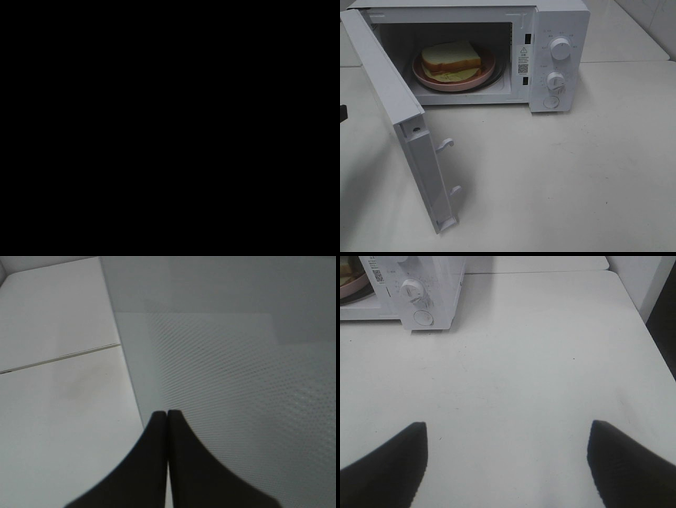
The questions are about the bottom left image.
How far off is the surface at (x=123, y=484) from whoever took this picture in millimetres? Leave out the unit. 70
Please identify which of the surface at (x=53, y=341) and the surface at (x=1, y=285) is nearest the camera. surface at (x=53, y=341)
Is the separation between the surface at (x=79, y=278) and the camera under 500 mm? no
how far is the surface at (x=143, y=483) from the surface at (x=1, y=285) in real life
In millimetres, please. Leave out the unit. 766
Say which is more distant from the camera: the surface at (x=64, y=409) or the surface at (x=139, y=452). surface at (x=64, y=409)
Checking: how far is the surface at (x=143, y=483) from my camera right now in millimetres? Leave out the unit. 71
What distance is there between the surface at (x=79, y=278) and the surface at (x=53, y=341) in millimetres? Leave out the unit. 253
